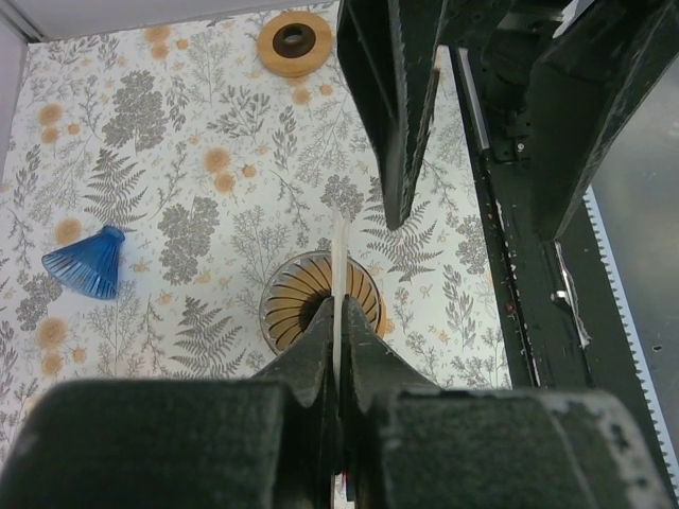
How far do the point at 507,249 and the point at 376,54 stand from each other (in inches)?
17.72

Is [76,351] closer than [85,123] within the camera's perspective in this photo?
Yes

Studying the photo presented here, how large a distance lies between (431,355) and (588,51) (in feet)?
1.366

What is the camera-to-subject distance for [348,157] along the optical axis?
0.595 meters

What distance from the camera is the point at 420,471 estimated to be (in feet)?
0.097

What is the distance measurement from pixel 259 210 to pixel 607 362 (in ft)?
1.570

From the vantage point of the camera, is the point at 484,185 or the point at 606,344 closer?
the point at 606,344

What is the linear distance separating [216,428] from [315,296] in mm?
397

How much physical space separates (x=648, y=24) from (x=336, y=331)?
125 mm

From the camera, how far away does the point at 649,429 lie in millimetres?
460

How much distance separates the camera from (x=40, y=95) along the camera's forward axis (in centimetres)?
67.7

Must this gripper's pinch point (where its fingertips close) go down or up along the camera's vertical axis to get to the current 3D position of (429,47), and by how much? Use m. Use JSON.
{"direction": "up", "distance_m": 0.078}

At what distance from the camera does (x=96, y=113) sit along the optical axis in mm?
656

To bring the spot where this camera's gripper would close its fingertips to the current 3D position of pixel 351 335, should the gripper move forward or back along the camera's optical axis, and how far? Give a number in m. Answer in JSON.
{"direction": "back", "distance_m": 0.041}

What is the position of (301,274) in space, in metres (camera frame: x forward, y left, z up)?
(0.405, 0.043, -0.018)

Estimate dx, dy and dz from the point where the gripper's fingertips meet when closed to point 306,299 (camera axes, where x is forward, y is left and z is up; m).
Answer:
(0.275, 0.038, -0.025)

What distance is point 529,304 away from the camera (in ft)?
1.681

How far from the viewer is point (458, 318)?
518 mm

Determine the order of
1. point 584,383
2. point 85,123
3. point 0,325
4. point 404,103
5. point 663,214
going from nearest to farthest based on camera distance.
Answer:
point 404,103, point 584,383, point 663,214, point 0,325, point 85,123

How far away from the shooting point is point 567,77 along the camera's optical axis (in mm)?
148

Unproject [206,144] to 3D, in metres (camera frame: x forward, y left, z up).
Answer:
(0.622, 0.210, 0.167)

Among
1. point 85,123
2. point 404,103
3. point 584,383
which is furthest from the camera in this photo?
point 85,123

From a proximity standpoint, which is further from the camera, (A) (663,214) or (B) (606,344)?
(A) (663,214)

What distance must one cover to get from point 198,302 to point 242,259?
81 millimetres

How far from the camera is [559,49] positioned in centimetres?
15.2

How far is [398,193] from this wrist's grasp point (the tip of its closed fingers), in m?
0.046

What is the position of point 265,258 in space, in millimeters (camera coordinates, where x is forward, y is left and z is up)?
(562, 108, -3)
